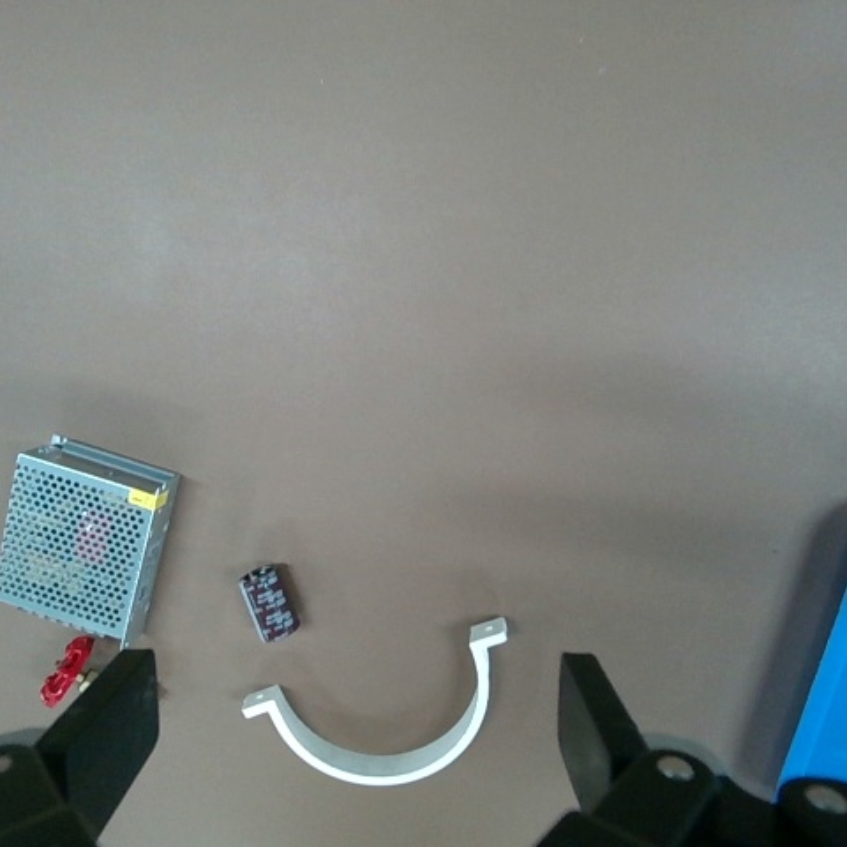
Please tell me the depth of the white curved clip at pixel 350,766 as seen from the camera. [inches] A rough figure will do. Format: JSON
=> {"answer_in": 20}
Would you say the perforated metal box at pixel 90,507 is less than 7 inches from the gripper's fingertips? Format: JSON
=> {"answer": false}
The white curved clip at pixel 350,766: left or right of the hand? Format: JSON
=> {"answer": "left"}
